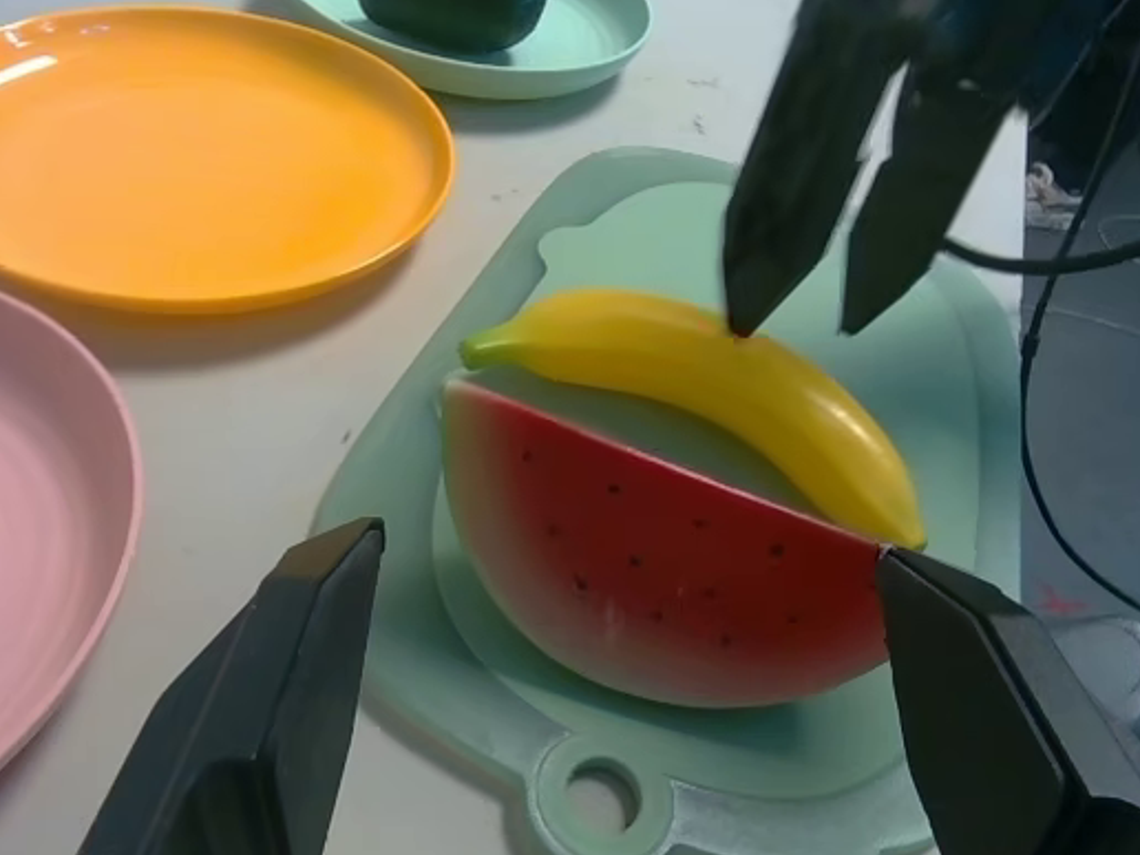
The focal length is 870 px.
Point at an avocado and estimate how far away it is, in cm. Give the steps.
Position in the image: (476, 18)
Edge pixels: (374, 19), (537, 19)
Apparent size = 537 - 374 = 163 px
Physical size ≈ 8.1 cm
Depth = focal length × physical size / apparent size = 870 × 8.1 / 163 = 43.2 cm
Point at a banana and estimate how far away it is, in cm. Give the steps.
Position in the image: (632, 343)
Edge pixels: (523, 311), (908, 474)
Apparent size = √((908 - 523)² + (474 - 311)²) = 418 px
Physical size ≈ 14.0 cm
Depth = focal length × physical size / apparent size = 870 × 14.0 / 418 = 29.1 cm
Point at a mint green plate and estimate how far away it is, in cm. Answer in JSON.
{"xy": [593, 27], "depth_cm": 48.9}
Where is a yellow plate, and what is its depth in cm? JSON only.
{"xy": [166, 160], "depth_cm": 34.4}
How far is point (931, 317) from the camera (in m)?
0.376
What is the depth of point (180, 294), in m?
0.280
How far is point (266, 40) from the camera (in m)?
0.392
